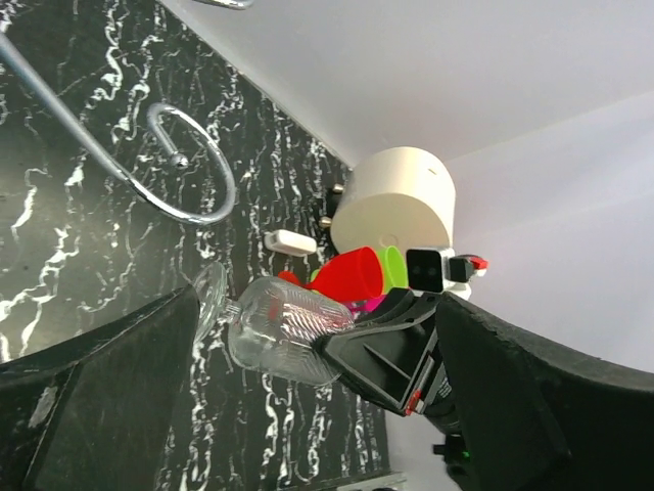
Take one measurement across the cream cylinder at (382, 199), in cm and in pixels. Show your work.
True size ~ 23.6 cm
Endpoints: (341, 200), (455, 199)
Apparent size = sqrt((455 - 341)**2 + (200 - 199)**2) = 114 px
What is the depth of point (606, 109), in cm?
87.0
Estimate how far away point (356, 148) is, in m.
1.02
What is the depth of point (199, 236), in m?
0.57
